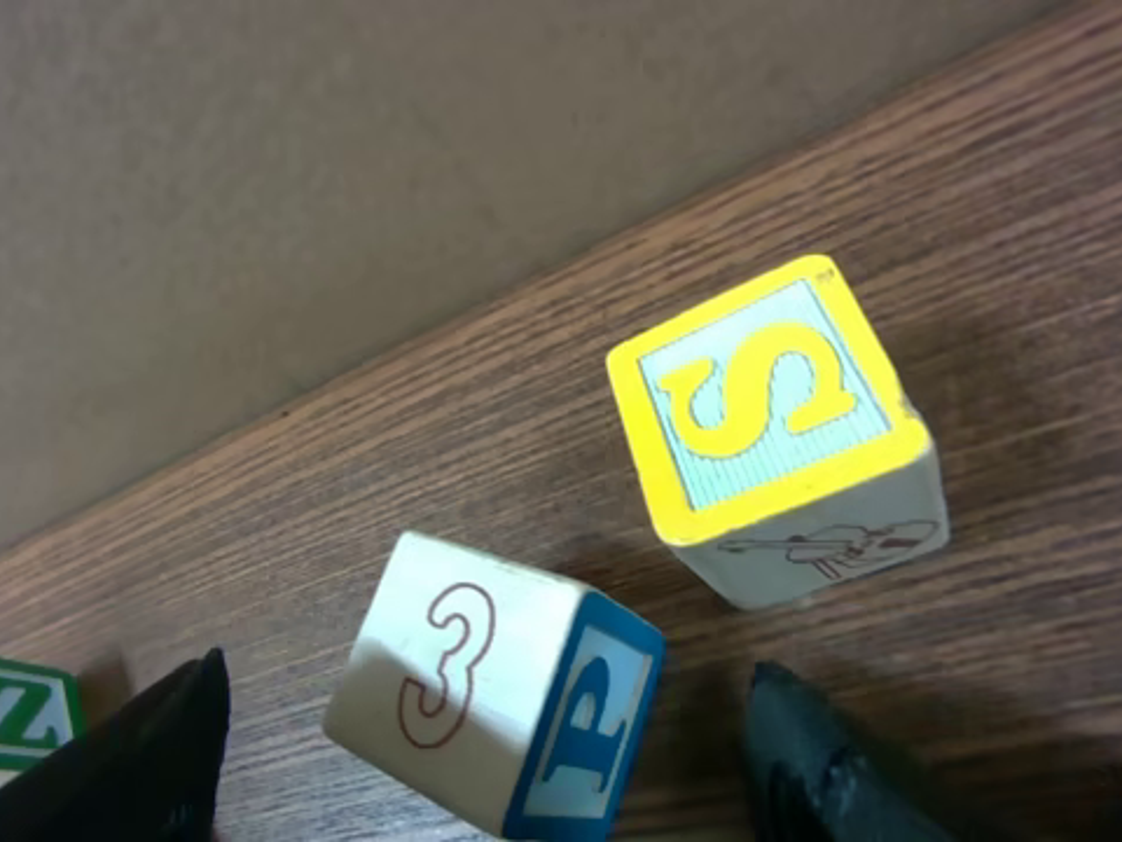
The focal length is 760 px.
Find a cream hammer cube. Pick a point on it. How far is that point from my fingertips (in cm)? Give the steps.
Where the fingertips would meet: at (484, 697), depth ≈ 9.5 cm
Cream hammer cube: at (496, 691), depth ≈ 8.7 cm
Ahead = object depth - fingertip depth = 8.7 - 9.5 = -0.8 cm
Right of the fingertips ≈ 0.1 cm
Down from the fingertips ≈ -0.4 cm
Straight-line distance = sqrt(ahead^2 + right^2 + down^2) = sqrt((-0.8)^2 + 0.1^2 + (-0.4)^2) = 0.9 cm
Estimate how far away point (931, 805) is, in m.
0.060
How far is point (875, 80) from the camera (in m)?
0.134
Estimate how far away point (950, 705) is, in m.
0.094
